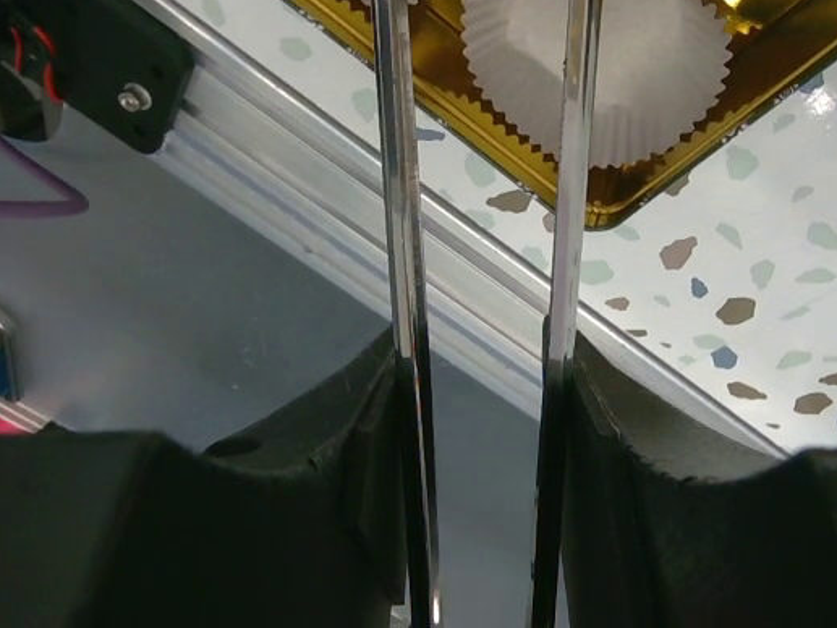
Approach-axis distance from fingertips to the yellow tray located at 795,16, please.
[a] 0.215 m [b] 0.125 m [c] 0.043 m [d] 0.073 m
d

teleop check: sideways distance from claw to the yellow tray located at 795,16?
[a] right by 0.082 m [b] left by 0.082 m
a

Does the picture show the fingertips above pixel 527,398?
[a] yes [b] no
a

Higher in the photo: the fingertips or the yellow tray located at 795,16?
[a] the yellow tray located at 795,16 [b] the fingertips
a

